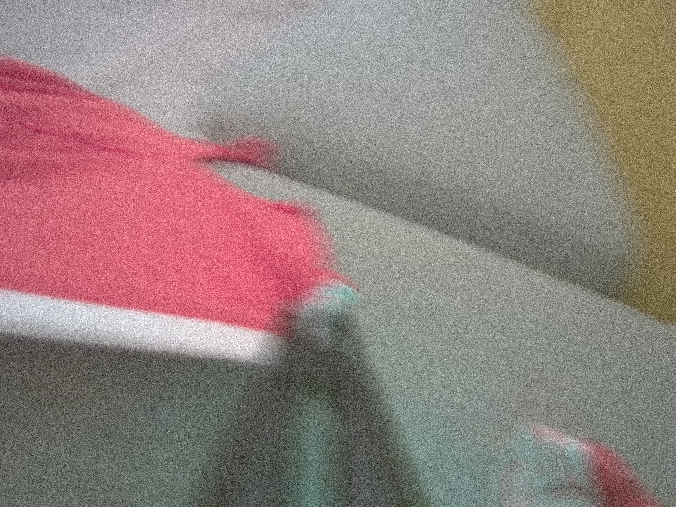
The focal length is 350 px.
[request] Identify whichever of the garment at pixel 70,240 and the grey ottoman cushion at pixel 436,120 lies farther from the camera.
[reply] The grey ottoman cushion.
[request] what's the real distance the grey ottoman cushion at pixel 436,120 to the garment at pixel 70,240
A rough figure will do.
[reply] About 0.38m.
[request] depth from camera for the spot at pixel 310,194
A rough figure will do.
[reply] About 0.27m.
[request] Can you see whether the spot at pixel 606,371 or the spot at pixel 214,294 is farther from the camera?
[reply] The spot at pixel 606,371.
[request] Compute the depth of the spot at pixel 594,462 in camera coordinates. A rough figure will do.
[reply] About 0.11m.
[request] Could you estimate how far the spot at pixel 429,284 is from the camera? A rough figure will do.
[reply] About 0.22m.
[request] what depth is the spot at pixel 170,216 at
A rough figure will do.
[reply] About 0.18m.
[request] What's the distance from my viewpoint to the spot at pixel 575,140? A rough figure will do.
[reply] About 0.49m.
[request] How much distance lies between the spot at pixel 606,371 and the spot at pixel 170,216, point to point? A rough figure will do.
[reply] About 0.27m.
